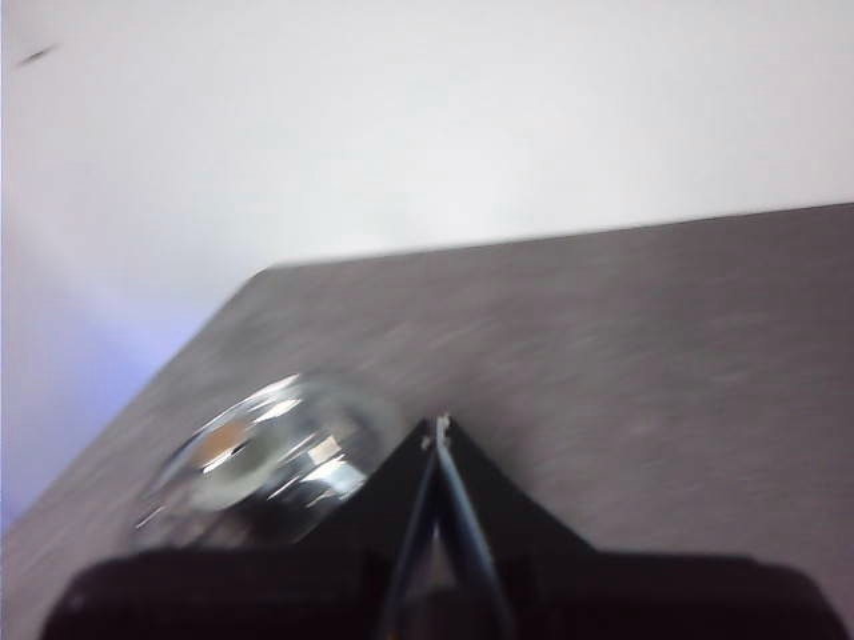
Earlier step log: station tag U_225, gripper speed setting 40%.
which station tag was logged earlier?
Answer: U_225
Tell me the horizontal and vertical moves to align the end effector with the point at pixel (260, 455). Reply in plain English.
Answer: Slide 5 inches to the left and 7 inches down.
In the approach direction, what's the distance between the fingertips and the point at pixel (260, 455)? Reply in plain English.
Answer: Roughly 10 inches.
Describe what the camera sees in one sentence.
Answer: A blurry view of a shiny silver rounded object on a grey-brown surface, with a dark gripper at the bottom and a white background behind.
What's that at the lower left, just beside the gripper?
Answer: It's a shiny, rounded metallic-looking object, too blurred to say exactly what.
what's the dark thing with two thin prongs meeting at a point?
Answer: the gripper
